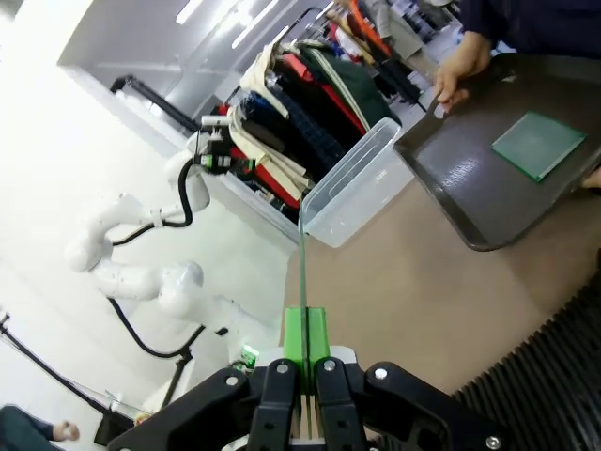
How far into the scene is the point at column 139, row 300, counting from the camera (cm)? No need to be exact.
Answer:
93
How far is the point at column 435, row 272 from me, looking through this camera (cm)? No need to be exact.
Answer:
46
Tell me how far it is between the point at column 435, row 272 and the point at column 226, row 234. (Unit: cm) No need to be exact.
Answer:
170
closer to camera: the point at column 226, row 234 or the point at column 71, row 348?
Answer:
point at column 226, row 234
